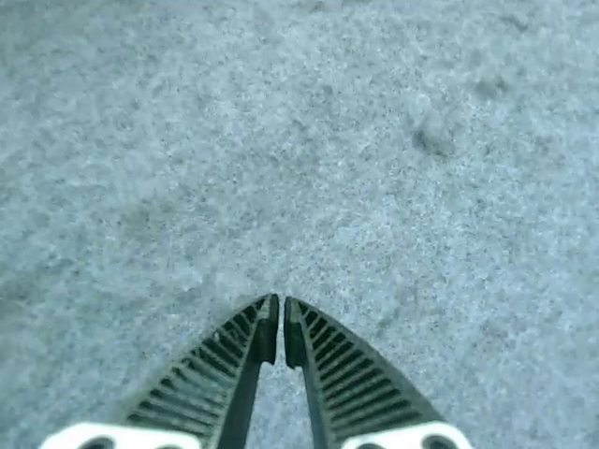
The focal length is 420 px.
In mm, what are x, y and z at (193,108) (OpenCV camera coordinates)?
(-56, -56, 203)

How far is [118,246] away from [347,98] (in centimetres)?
12.6

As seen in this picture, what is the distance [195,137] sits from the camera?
196mm

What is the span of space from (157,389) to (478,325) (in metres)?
0.127

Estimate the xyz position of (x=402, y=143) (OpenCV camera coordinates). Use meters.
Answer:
(0.044, -0.039, 0.200)

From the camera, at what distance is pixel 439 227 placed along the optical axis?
0.600 ft

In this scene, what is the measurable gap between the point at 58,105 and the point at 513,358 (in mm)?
228

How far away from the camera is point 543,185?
19.3 cm

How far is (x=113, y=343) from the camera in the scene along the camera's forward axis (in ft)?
0.517

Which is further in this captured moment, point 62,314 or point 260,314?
point 62,314

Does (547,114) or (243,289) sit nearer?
(243,289)

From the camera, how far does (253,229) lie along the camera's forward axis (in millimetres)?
178

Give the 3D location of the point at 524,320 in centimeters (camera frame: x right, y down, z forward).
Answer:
(8.5, 3.8, 16.8)

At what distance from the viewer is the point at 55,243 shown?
17.2cm

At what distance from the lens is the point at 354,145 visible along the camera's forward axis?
0.651 feet

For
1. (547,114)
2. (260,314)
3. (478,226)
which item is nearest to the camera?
(260,314)

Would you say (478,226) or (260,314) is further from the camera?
(478,226)

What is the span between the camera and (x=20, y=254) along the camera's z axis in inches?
6.68

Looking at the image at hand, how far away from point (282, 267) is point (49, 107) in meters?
0.137

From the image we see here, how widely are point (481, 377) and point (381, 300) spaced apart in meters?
0.046

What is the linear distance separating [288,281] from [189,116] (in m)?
0.094

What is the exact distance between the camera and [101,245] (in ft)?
0.565

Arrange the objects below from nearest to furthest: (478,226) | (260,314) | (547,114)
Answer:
(260,314), (478,226), (547,114)
